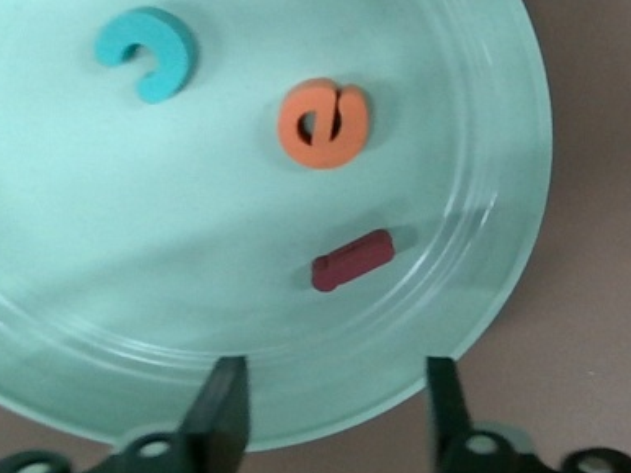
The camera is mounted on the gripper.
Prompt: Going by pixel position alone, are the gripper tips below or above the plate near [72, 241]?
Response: Below.

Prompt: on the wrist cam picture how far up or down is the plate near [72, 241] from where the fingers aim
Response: 1.3 inches up.

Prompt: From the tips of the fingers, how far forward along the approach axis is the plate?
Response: 1.3 inches.

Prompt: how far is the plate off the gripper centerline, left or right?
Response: 3.2 inches to the left.

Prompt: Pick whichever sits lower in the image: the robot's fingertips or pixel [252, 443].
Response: Pixel [252, 443].

